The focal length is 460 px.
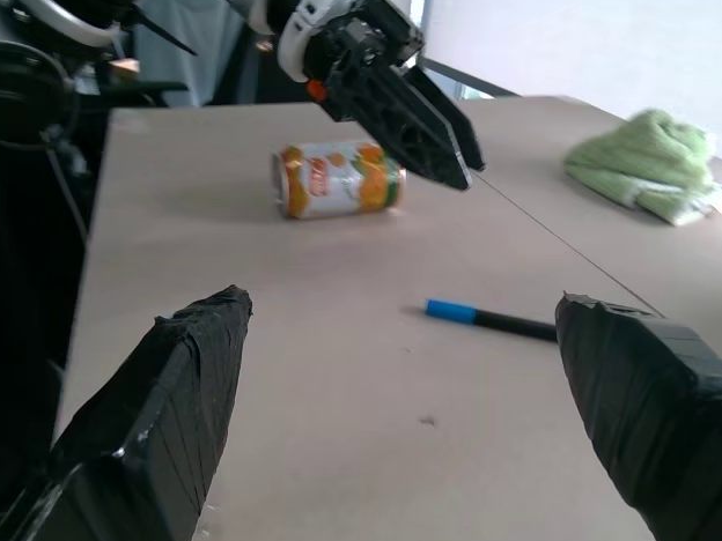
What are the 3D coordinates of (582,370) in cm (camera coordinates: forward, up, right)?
(8.8, -1.9, 4.3)

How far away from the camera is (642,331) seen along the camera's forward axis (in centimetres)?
7.4

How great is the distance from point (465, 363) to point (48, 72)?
33.5cm

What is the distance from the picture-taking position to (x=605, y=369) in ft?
0.263

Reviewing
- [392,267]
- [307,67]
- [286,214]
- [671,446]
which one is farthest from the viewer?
[286,214]

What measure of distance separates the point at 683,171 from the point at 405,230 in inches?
11.22

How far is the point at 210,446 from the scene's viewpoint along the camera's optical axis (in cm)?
7.6

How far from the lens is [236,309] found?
0.094m

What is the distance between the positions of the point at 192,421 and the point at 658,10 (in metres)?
1.003

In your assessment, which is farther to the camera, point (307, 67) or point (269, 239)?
point (269, 239)

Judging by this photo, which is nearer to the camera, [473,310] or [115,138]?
[473,310]

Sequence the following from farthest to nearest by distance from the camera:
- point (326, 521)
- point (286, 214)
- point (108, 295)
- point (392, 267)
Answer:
point (286, 214) > point (392, 267) > point (108, 295) > point (326, 521)

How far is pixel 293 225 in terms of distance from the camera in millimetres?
397

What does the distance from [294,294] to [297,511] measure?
6.02 inches

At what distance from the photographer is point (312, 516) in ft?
0.645

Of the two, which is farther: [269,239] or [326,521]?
[269,239]

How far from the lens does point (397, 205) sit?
43.9 centimetres

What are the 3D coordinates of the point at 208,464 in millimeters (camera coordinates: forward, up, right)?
(75, -32, -25)

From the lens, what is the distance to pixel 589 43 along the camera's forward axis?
0.872 metres

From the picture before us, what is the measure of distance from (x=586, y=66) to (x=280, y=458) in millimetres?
950

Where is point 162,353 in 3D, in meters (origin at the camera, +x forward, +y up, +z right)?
(0.068, -0.012, -0.030)

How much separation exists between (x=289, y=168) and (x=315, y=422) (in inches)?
8.41

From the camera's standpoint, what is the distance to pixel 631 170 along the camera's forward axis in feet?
1.528
